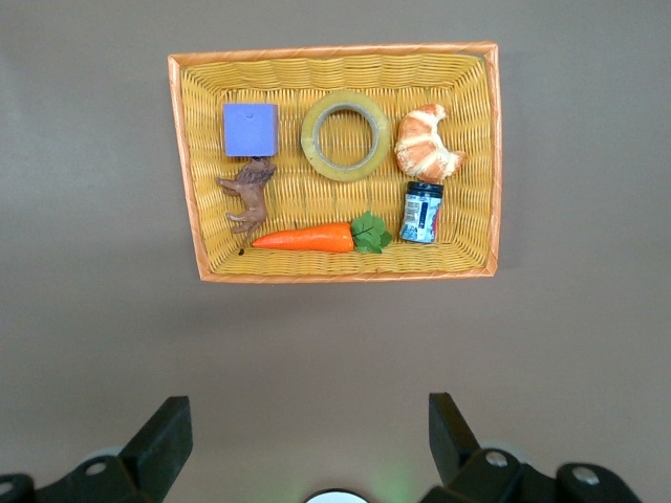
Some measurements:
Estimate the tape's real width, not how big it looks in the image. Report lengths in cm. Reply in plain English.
Roughly 11 cm.
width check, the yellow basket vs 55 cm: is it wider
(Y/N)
N
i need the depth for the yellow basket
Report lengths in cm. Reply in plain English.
It's about 51 cm away.
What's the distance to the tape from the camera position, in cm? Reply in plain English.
Roughly 52 cm from the viewpoint.
